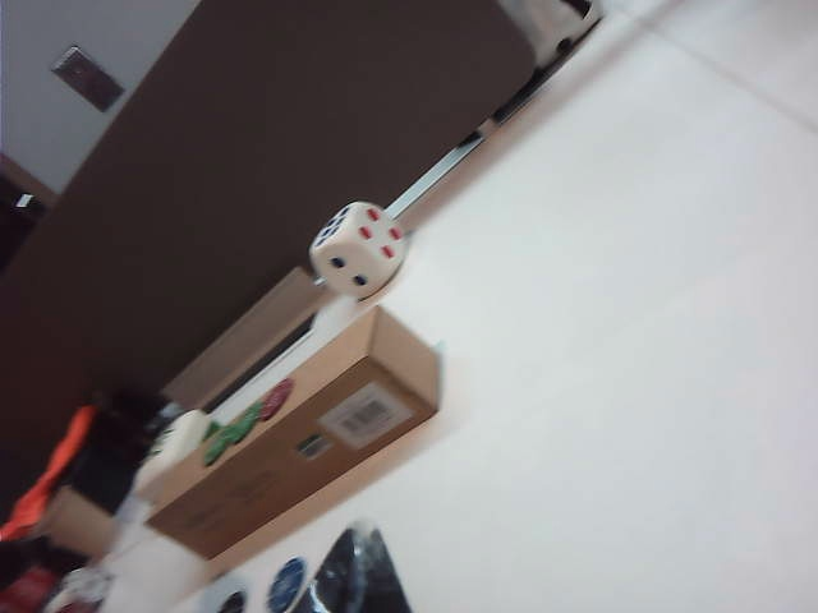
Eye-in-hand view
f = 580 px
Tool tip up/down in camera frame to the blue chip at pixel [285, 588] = down
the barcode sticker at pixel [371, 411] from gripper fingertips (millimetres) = 317
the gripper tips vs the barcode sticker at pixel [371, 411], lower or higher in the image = lower
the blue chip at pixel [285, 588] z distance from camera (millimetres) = 404
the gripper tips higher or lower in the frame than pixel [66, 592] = higher
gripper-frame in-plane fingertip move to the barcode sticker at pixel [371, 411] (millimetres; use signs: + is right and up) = [-28, -197]
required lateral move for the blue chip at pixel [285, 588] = left
